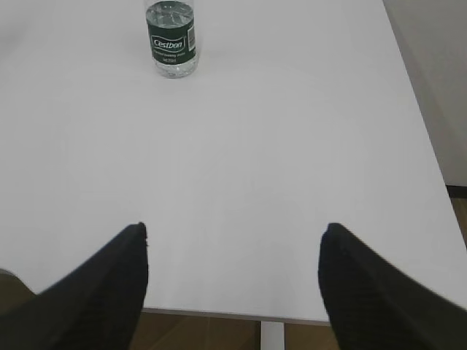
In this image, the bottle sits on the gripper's left.
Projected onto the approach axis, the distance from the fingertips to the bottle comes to 0.350 meters.
